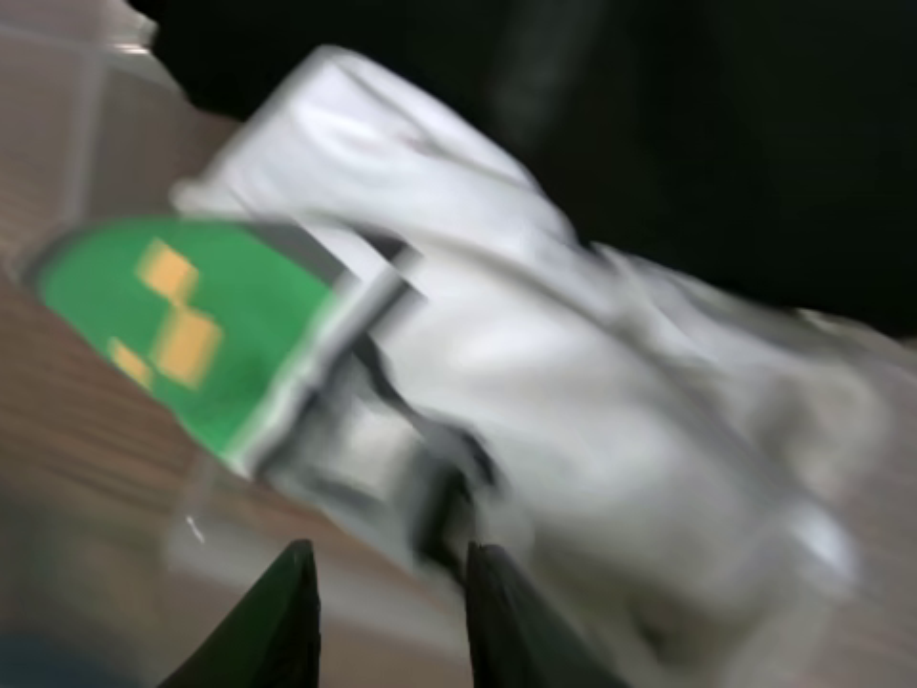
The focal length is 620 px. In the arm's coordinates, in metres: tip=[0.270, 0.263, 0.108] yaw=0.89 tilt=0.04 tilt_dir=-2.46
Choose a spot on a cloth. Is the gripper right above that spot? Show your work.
Cloth: pixel (767, 142)
Where the gripper would land: (414, 447)
Gap right in the image ≈ 0.068 m
Gap up in the image ≈ 0.058 m
Image right, in the arm's axes = (cos(yaw), sin(yaw)) = (cos(0.89), sin(0.89)) = (0.629, 0.777)
Image up, in the arm's axes = (-sin(yaw), cos(yaw)) = (-0.777, 0.629)
Move = gap right × image right + gap up × image up = 0.068 × (0.629, 0.777) + 0.058 × (-0.777, 0.629) = (-0.002, 0.089) m
Target = tip + move = (0.270, 0.263) + (-0.002, 0.089) = (0.268, 0.352) m
Length of the move = √((-0.002)² + 0.089²) = 0.089 m
Lined up (within 0.02 m)? 0.089 ≥ 0.02, so no
